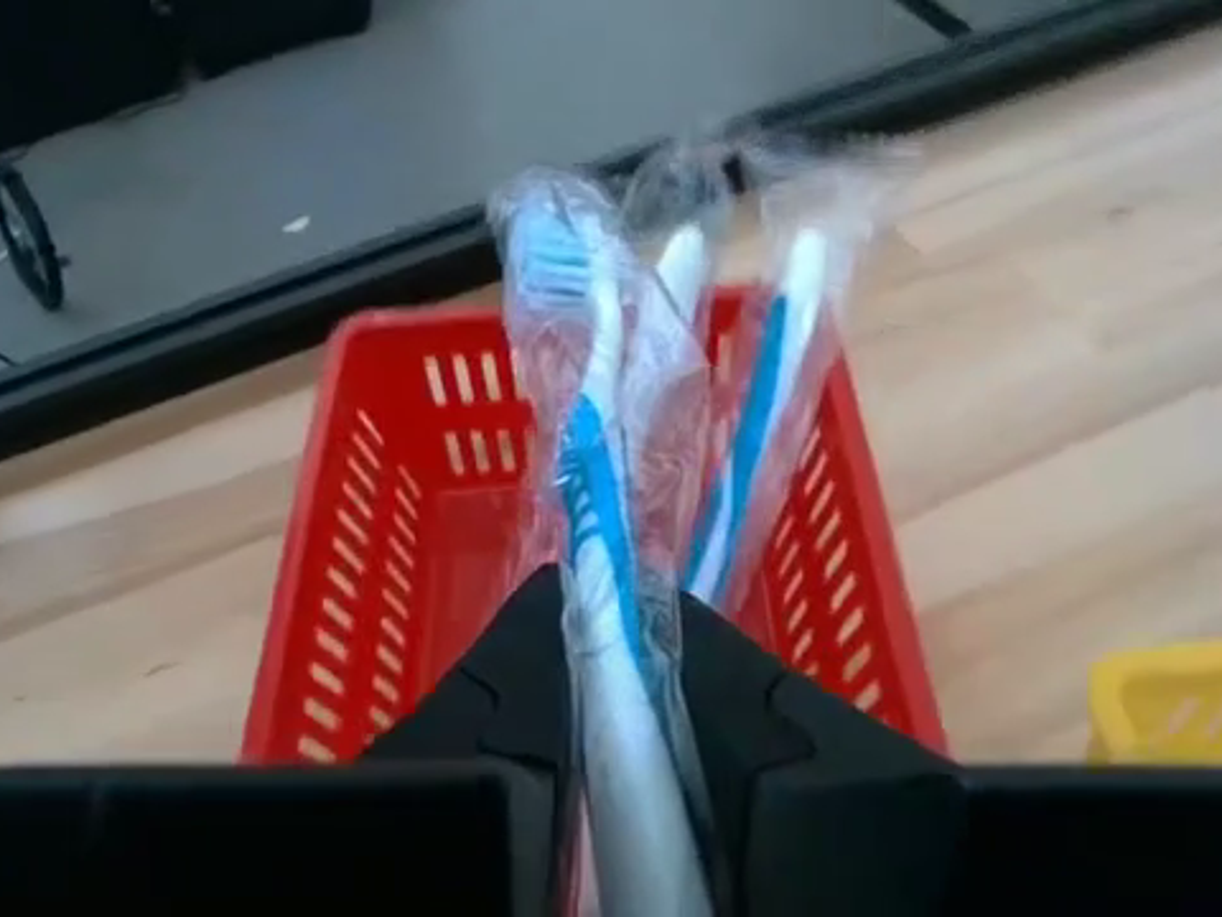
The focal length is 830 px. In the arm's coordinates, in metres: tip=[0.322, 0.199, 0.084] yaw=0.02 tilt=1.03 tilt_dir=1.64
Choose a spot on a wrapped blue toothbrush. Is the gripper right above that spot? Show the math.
Wrapped blue toothbrush: at (591, 485)
Going straight down, the gripper lands at: (608, 811)
Error right in the image ≈ -0.001 m
Error up in the image ≈ 0.016 m
Image right, in the arm's axes = (cos(yaw), sin(yaw)) = (cos(0.02), sin(0.02)) = (1.000, 0.020)
Image up, in the arm's axes = (-sin(yaw), cos(yaw)) = (-0.020, 1.000)
Move = error right · image right + error up · image up = -0.001 · (1.000, 0.020) + 0.016 · (-0.020, 1.000) = (-0.001, 0.016) m
Goal = tip + move = (0.322, 0.199) + (-0.001, 0.016) = (0.321, 0.215) m
Distance to move = √((-0.001)² + 0.016²) = 0.016 m
Lined up (within 0.02 m)? 0.016 < 0.02, so yes
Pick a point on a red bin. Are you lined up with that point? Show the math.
Red bin: at (403, 561)
Going straight down, the gripper lands at: (608, 811)
Error right in the image ≈ -0.047 m
Error up in the image ≈ 0.055 m
Image right, in the arm's axes = (cos(yaw), sin(yaw)) = (cos(0.02), sin(0.02)) = (1.000, 0.020)
Image up, in the arm's axes = (-sin(yaw), cos(yaw)) = (-0.020, 1.000)
Move = error right · image right + error up · image up = -0.047 · (1.000, 0.020) + 0.055 · (-0.020, 1.000) = (-0.048, 0.054) m
Goal = tip + move = (0.322, 0.199) + (-0.048, 0.054) = (0.274, 0.253) m
Distance to move = √((-0.048)² + 0.054²) = 0.072 m
Lined up (within 0.02 m)? 0.072 ≥ 0.02, so no
